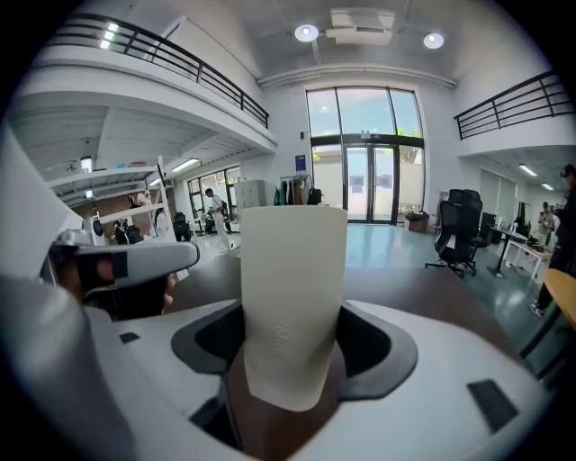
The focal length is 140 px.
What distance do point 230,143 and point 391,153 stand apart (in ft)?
15.35

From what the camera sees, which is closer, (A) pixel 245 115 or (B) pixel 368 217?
(A) pixel 245 115

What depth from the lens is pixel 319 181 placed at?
4036mm

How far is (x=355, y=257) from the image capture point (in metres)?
2.24

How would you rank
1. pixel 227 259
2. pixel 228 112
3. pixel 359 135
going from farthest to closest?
1. pixel 359 135
2. pixel 228 112
3. pixel 227 259

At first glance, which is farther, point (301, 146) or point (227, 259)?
point (301, 146)

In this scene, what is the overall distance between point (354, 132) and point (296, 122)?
1755 millimetres

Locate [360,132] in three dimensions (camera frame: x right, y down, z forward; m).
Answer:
(2.071, -2.953, 3.221)

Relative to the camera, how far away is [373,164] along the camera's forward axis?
3.44 metres

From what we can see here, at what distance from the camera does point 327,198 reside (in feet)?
13.60

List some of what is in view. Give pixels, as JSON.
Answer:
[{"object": "cream paper cup", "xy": [293, 305]}]

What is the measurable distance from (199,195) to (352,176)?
599.9 cm

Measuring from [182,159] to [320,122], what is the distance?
163.91 inches

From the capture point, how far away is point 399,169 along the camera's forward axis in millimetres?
3216

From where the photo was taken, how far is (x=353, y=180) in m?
3.77

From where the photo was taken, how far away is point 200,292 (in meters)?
0.49

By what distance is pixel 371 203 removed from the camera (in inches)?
149.94

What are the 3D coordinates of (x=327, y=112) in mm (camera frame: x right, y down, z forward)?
(1117, -3690, 3270)
